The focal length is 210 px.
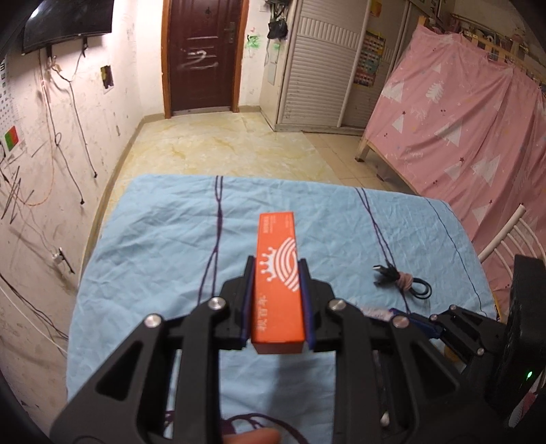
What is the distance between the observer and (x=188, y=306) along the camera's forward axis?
15.8 centimetres

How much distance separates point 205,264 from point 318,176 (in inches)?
60.06

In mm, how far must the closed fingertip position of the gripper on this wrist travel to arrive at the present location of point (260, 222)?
33

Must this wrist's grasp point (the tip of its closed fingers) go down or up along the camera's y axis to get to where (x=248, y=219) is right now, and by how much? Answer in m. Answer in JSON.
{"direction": "up", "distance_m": 0.030}

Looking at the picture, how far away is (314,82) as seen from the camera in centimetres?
172.0

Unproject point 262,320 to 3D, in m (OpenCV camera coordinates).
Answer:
(-0.006, 0.048, 0.087)

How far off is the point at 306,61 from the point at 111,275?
81.11 inches

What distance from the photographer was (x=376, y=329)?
0.221 ft

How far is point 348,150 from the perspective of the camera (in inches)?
79.17

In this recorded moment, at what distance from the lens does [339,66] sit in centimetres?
162.2

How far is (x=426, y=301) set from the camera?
18.9 cm

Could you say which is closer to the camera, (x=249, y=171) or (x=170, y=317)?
(x=170, y=317)

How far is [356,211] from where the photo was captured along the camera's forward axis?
27.3 centimetres

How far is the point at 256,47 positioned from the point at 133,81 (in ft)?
4.46

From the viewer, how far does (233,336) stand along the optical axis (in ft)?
0.22

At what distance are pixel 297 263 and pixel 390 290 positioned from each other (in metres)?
0.15

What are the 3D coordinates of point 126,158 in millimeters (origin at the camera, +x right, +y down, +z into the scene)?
(-1331, -507, 1472)

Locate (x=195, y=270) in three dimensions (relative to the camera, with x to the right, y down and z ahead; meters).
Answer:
(-0.075, 0.051, 0.183)

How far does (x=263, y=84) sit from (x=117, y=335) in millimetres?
2526

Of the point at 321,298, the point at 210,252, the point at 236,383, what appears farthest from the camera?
the point at 210,252

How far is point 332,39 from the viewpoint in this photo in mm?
1384

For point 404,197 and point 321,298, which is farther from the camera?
point 404,197

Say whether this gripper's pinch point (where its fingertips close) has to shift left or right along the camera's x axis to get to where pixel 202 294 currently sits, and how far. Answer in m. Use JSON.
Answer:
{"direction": "left", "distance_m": 0.064}

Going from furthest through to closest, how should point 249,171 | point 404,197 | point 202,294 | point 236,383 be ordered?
point 249,171
point 404,197
point 202,294
point 236,383

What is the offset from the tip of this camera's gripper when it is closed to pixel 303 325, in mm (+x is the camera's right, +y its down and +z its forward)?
(12, 14, -45)

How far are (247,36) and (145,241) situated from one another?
95.48 inches

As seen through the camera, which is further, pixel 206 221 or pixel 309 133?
pixel 309 133
